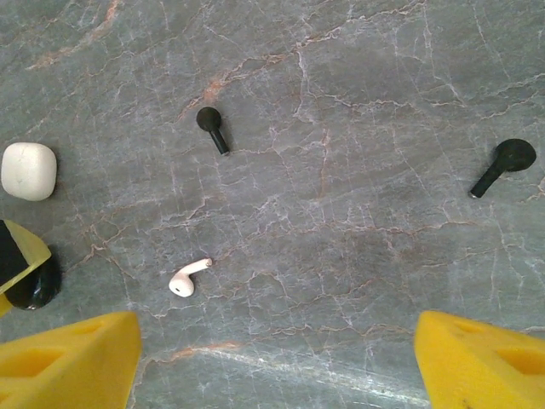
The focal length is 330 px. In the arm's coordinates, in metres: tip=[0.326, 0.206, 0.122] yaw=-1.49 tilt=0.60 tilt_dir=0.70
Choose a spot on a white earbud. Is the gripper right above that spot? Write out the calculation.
White earbud: pixel (181, 283)
Going straight down, the gripper lands at: (344, 268)
Gap right in the image ≈ -0.104 m
Gap up in the image ≈ -0.015 m
Image right, in the arm's axes = (cos(yaw), sin(yaw)) = (cos(-1.49), sin(-1.49)) = (0.081, -0.997)
Image up, in the arm's axes = (-sin(yaw), cos(yaw)) = (0.997, 0.081)
Move = gap right · image right + gap up · image up = -0.104 · (0.081, -0.997) + (-0.015) · (0.997, 0.081) = (-0.023, 0.102) m
Goal = tip + move = (0.326, 0.206) + (-0.023, 0.102) = (0.303, 0.308) m
Distance to move = √((-0.023)² + 0.102²) = 0.105 m
Lined up (within 0.02 m)? 0.105 ≥ 0.02, so no
